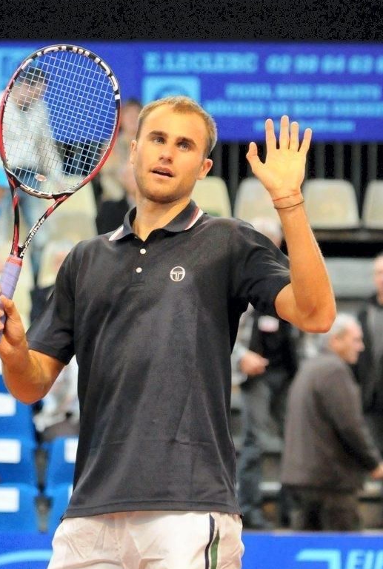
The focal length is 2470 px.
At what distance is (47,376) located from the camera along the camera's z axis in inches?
247

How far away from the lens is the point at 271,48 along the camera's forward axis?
1879 cm

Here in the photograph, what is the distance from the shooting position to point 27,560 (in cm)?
1170

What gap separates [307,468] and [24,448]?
1632 millimetres

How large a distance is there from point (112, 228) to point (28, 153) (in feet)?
21.0

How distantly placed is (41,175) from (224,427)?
3.68 feet

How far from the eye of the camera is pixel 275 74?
740 inches

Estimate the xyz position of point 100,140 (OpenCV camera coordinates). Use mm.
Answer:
(-270, -425, 7308)

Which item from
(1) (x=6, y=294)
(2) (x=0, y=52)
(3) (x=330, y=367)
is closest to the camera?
(1) (x=6, y=294)

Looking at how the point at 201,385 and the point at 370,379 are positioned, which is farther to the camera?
the point at 370,379

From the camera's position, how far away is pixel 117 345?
591 cm

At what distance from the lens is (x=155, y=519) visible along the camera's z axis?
5760 millimetres

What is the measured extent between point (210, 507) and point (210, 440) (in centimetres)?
17

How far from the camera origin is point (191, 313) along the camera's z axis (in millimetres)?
5890

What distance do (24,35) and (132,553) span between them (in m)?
15.7

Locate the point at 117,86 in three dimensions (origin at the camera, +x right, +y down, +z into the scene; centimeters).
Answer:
(-20, -53, 661)

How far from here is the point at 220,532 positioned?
19.0 ft

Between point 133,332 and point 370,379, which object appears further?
point 370,379

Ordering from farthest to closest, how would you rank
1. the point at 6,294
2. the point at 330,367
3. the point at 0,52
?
the point at 0,52 → the point at 330,367 → the point at 6,294

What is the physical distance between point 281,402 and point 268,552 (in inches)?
132

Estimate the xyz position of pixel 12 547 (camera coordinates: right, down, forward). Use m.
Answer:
(-0.84, 1.24, 11.66)

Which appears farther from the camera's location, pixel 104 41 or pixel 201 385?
pixel 104 41

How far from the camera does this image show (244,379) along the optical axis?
48.4 ft
